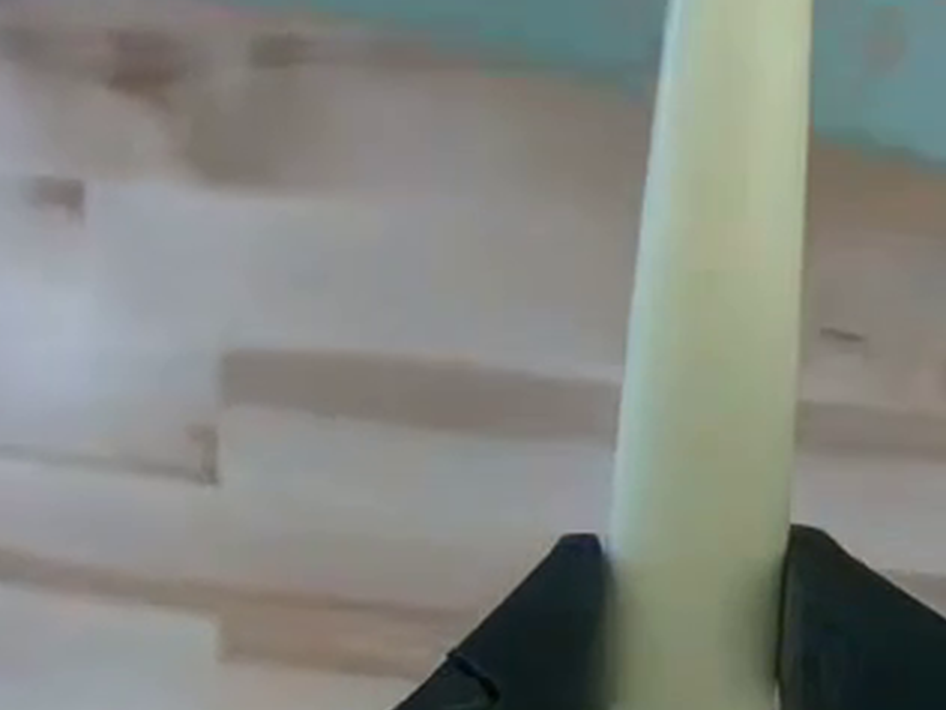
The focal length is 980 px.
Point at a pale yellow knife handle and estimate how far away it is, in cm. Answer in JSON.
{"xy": [713, 337], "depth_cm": 10.0}
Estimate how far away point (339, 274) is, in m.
0.28
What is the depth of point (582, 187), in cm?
26.1
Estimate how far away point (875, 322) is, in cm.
25.3
